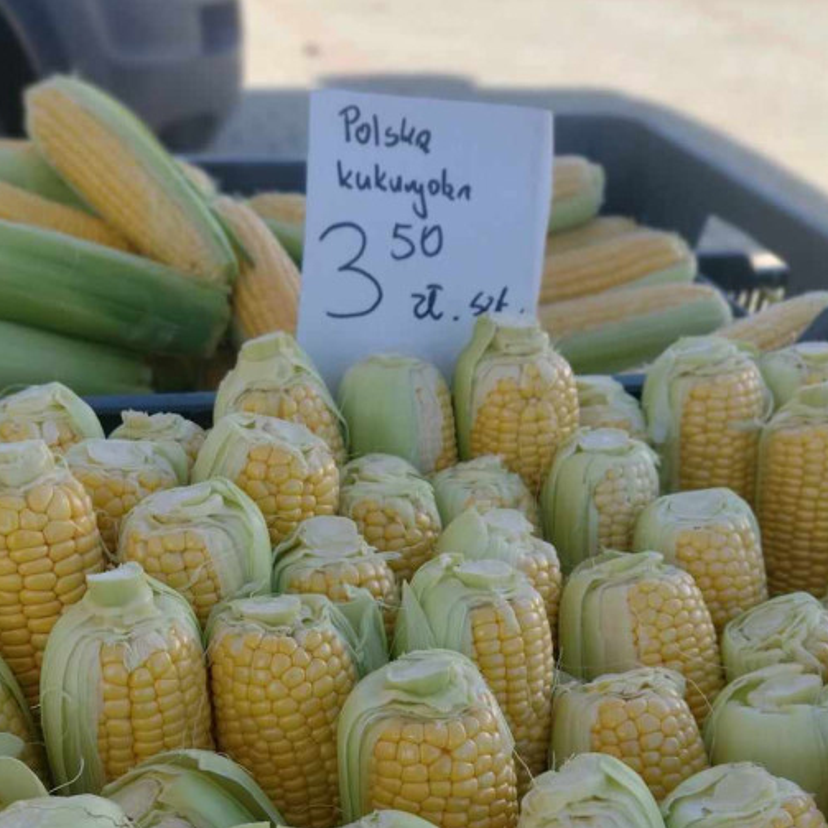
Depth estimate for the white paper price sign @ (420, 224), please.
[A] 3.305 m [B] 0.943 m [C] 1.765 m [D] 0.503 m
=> B
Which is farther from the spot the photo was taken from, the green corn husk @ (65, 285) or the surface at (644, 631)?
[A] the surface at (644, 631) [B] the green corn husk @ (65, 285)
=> B
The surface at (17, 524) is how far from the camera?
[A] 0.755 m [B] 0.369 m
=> A
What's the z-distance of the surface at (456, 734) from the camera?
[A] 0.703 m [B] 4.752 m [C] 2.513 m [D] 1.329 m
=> A
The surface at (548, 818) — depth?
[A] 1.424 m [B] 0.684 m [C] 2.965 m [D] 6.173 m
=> B
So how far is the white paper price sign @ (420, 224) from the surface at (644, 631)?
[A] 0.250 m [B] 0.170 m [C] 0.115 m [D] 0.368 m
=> A
